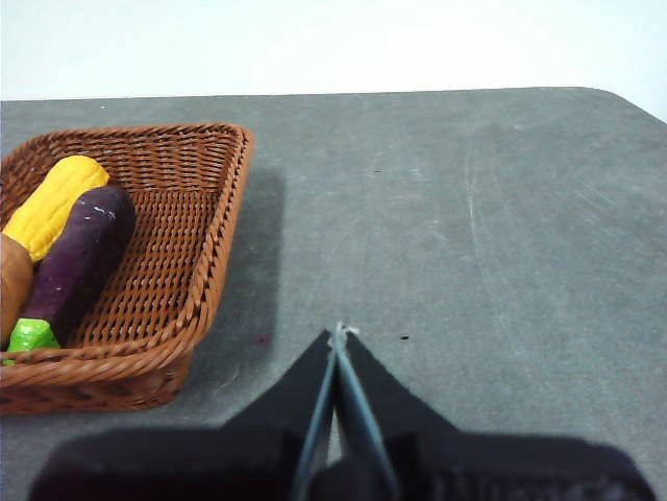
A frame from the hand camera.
* **the tan potato at column 9, row 287-to-point column 498, row 175 depth gap:** 8.9 in
* **additional distance the yellow corn cob at column 51, row 205 beyond point column 299, row 392:** 9.7 in
* **camera-to-point column 103, row 173 distance:** 15.3 in
* **distance from camera to the purple eggplant at column 78, row 260:** 11.4 in
* **closest between point column 123, row 203 and point column 186, row 179:** point column 123, row 203
* **distance from camera to point column 470, row 478:** 2.1 in
* **point column 390, row 167 camera depth:** 19.7 in
* **point column 498, row 175 / the purple eggplant at column 78, row 260 distance:** 15.1 in
